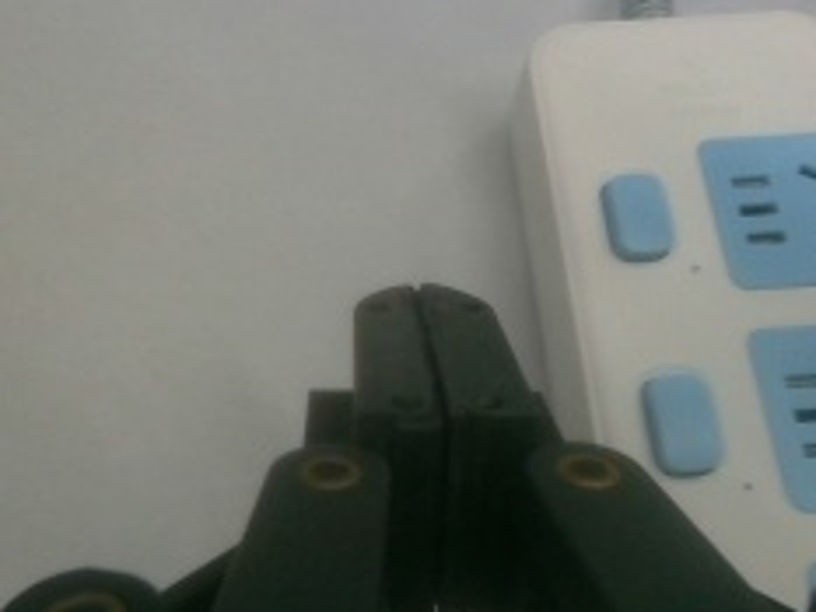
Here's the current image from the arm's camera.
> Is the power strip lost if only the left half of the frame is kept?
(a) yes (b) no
(a)
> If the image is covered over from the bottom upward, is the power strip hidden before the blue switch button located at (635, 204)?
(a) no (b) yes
(b)
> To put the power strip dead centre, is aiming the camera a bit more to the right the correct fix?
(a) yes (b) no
(a)
